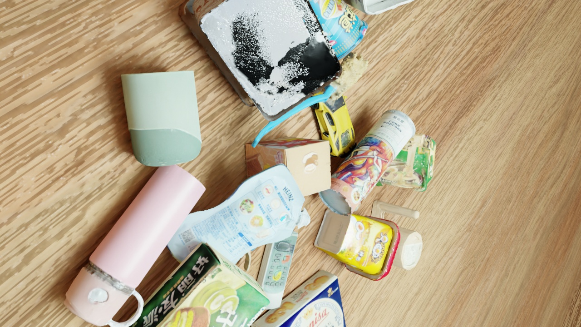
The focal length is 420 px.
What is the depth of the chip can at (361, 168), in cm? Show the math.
Opposite edges: (405, 114), (331, 210)
Actual size across the line of sight ≈ 21.7 cm
Apparent size = √((405 − 331)² + (210 − 114)²) = 121 px
Distance from the camera = focal length × actual size / apparent size = 420 × 21.7 / 121 = 75.3 cm
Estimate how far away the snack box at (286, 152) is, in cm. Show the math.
Opposite edges: (246, 166), (330, 166)
Actual size across the line of sight ≈ 12.9 cm
Apparent size = 330 − 246 = 84 px
Distance from the camera = focal length × actual size / apparent size = 420 × 12.9 / 84 = 64.5 cm
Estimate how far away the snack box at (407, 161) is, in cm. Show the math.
Opposite edges: (429, 136), (398, 187)
Actual size across the line of sight ≈ 12.4 cm
Apparent size = √((429 − 398)² + (187 − 136)²) = 60 px
Distance from the camera = focal length × actual size / apparent size = 420 × 12.4 / 60 = 86.8 cm
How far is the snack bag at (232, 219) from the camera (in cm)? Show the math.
Opposite edges: (173, 257), (299, 190)
Actual size across the line of sight ≈ 19.6 cm
Apparent size = √((299 − 173)² + (257 − 190)²) = 143 px
Distance from the camera = focal length × actual size / apparent size = 420 × 19.6 / 143 = 57.6 cm
